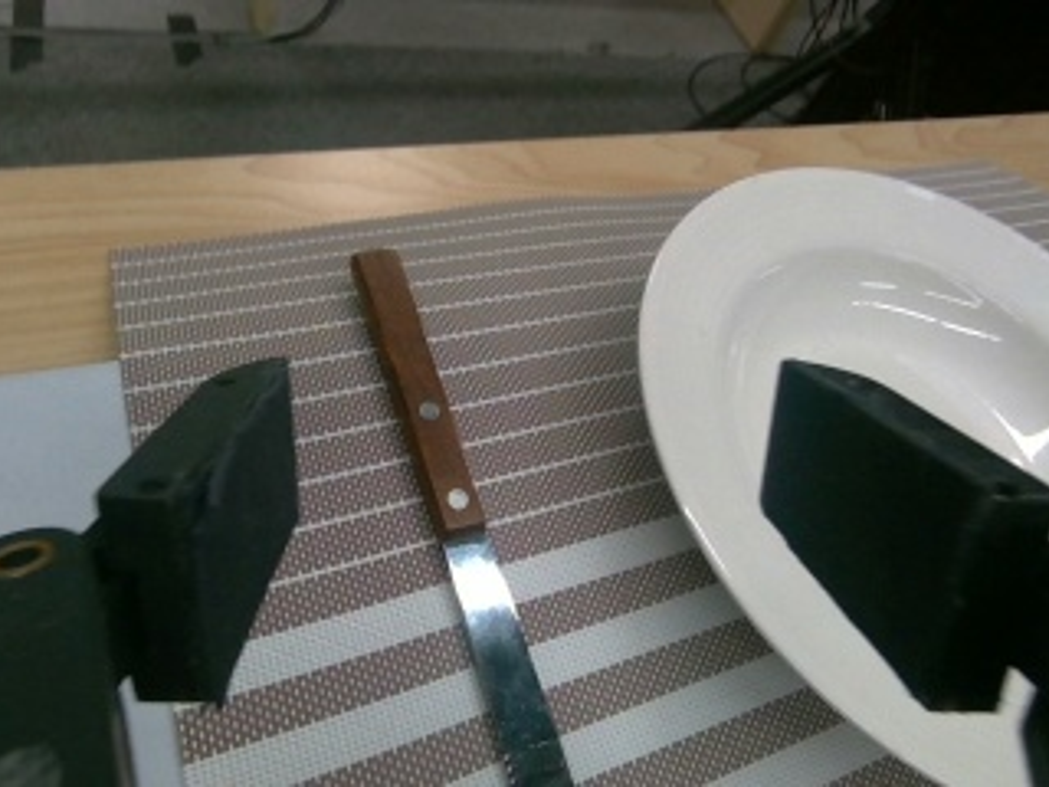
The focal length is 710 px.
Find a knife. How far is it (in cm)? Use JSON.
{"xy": [529, 739], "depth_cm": 17.3}
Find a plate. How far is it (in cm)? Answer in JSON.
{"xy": [827, 267], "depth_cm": 25.6}
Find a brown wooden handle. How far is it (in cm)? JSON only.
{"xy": [378, 273], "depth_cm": 22.7}
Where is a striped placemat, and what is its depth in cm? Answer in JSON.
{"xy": [683, 709], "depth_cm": 18.7}
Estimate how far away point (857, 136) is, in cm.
39.0
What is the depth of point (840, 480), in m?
0.09
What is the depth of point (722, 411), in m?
0.21
